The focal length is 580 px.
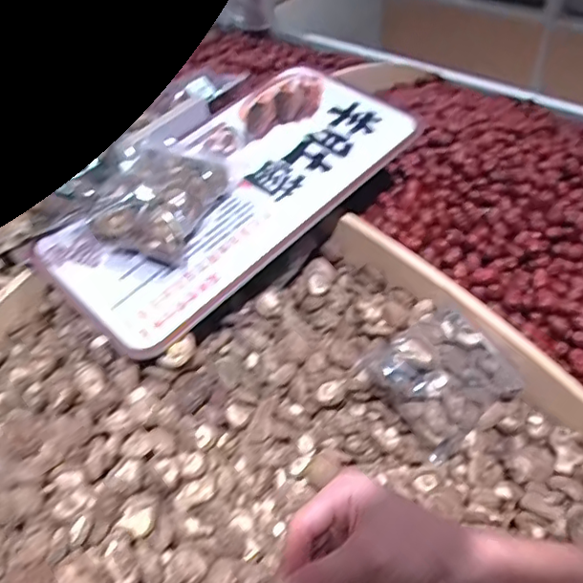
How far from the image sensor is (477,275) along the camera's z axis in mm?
755

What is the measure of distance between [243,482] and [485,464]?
0.903 feet

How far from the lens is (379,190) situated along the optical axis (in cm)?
85.7

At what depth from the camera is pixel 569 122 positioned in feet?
4.101

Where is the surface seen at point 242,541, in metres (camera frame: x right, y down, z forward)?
(-0.047, 0.237, 0.551)

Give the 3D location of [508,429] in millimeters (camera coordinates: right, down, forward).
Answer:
(256, 163, 683)

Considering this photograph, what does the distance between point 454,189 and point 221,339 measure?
0.418 meters

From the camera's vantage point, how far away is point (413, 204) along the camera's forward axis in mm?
827

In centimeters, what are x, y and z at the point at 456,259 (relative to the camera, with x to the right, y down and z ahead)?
(21.7, -4.2, 76.4)

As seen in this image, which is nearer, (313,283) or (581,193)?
(313,283)

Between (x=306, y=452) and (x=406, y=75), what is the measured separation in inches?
39.27

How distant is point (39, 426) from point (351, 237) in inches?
16.79

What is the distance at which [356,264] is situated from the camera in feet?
2.516

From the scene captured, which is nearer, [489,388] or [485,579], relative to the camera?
[485,579]

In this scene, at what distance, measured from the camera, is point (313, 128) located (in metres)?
0.787

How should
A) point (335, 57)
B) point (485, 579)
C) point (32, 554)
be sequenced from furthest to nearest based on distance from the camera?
point (335, 57) → point (32, 554) → point (485, 579)

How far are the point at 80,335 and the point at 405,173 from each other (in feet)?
1.663

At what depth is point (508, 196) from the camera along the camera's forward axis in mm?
864

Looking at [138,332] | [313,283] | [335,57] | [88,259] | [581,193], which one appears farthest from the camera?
[335,57]

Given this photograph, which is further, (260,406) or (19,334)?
(19,334)

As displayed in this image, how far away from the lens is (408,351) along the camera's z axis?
0.631 metres

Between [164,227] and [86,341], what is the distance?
0.174 m

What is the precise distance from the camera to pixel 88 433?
1.879ft
